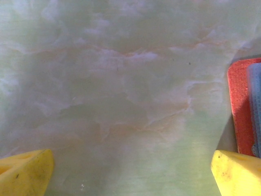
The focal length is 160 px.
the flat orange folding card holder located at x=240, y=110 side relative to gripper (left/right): Right
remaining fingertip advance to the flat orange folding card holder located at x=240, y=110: 0.009 m
